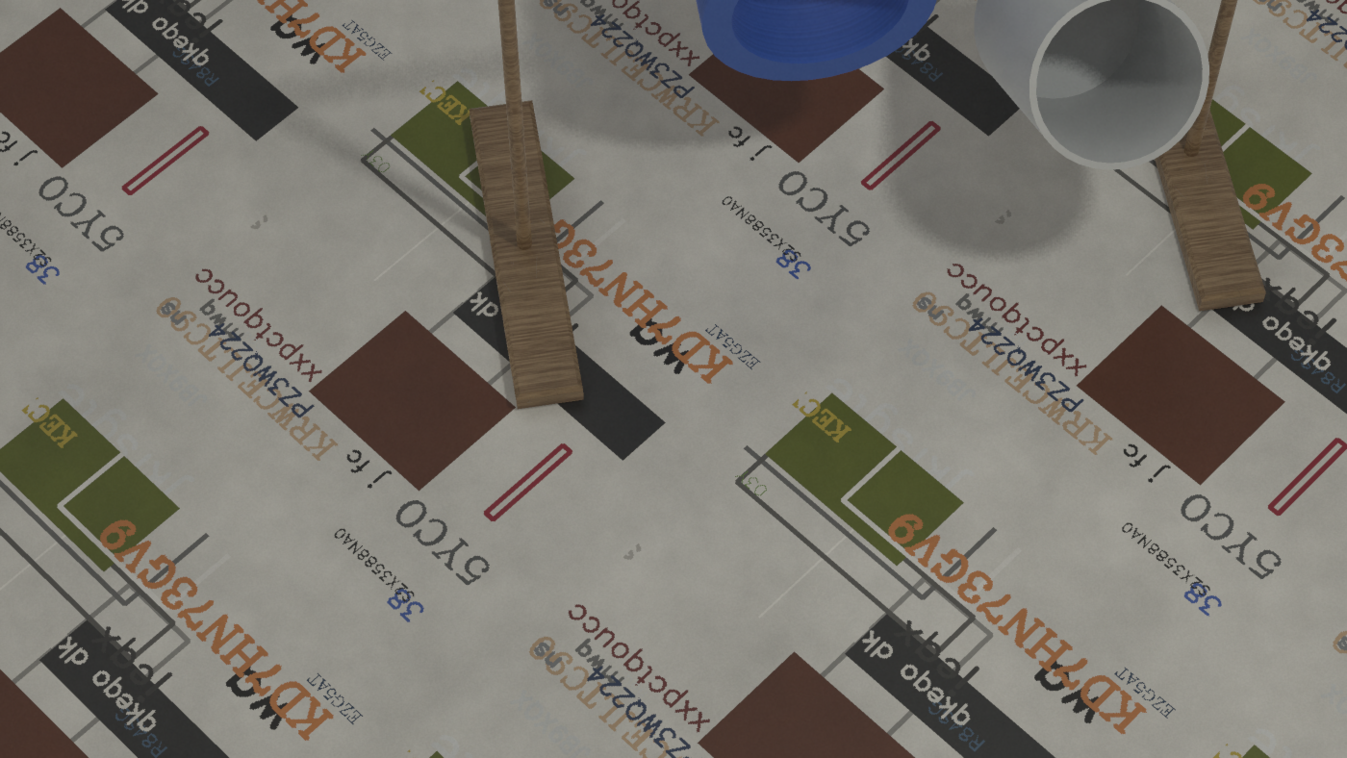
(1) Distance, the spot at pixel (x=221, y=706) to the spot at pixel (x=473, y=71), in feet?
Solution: Approx. 1.1 feet
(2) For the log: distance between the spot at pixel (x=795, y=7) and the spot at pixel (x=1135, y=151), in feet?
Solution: Approx. 0.5 feet
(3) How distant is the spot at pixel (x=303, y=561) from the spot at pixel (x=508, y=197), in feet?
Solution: Approx. 0.7 feet
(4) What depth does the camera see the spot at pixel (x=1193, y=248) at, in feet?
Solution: Approx. 4.7 feet
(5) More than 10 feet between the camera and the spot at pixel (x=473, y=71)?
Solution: No
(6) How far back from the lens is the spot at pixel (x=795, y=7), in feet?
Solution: Approx. 4.5 feet
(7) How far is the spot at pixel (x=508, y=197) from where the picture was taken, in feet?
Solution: Approx. 4.8 feet
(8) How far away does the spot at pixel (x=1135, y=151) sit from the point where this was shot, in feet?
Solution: Approx. 4.3 feet
